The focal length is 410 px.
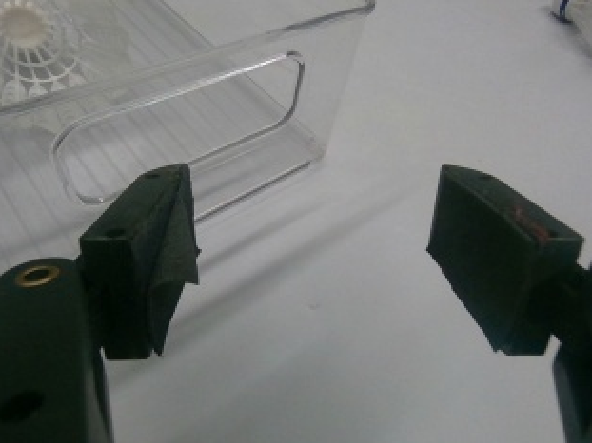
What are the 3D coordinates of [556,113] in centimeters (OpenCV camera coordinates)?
(17.5, -7.3, 27.6)

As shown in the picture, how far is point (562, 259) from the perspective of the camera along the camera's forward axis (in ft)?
0.246

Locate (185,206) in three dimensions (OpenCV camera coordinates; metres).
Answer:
(-0.027, -0.004, 0.100)

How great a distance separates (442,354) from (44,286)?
0.448ft

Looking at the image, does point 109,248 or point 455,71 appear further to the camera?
point 455,71

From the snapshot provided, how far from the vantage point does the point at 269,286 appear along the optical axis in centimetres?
16.0

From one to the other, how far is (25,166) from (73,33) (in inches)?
5.63

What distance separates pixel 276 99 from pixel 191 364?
149 mm

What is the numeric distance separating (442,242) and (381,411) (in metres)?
0.069

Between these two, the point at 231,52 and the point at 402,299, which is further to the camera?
the point at 402,299

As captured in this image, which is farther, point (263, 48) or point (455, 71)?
point (455, 71)

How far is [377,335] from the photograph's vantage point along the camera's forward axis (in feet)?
0.510

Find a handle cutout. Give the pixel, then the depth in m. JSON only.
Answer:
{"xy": [176, 116], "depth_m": 0.207}

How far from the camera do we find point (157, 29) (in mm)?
251

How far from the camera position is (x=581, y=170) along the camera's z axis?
0.794ft

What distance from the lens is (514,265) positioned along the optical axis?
80 mm

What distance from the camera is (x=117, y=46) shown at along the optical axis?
221mm

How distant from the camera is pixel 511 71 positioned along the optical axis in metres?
0.300
